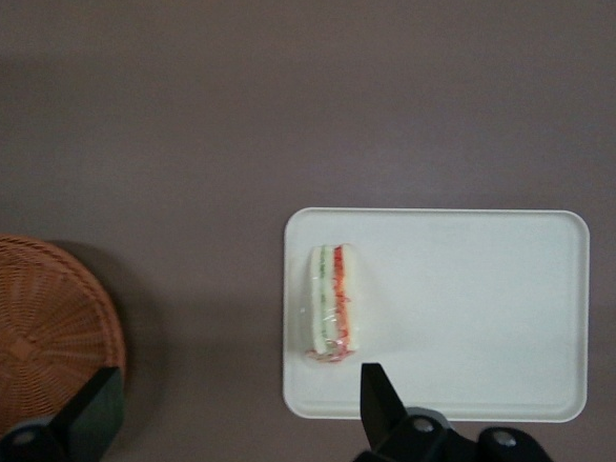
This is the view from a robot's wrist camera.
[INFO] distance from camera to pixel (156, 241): 52.4 centimeters.
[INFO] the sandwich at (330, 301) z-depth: 51.5 centimeters.
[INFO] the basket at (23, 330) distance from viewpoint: 51.2 centimeters.
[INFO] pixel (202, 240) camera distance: 52.4 centimeters.
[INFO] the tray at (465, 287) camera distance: 52.0 centimeters.
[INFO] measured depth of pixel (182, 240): 52.4 centimeters.
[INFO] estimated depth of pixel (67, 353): 51.1 centimeters.
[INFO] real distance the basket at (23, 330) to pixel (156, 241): 20.4 centimeters.
